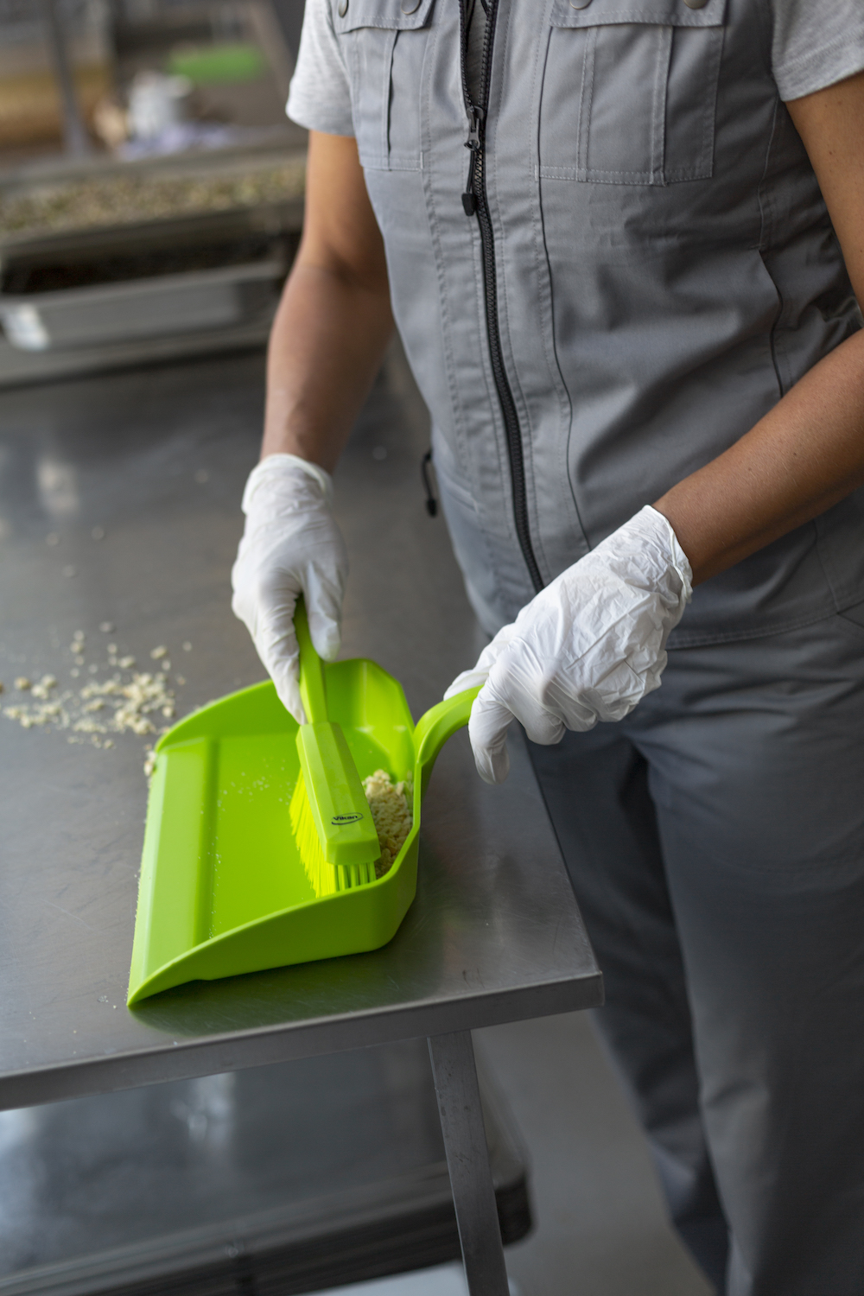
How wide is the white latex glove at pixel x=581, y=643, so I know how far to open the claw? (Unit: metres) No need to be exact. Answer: 0.10 m
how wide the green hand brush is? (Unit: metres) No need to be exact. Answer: 0.05 m
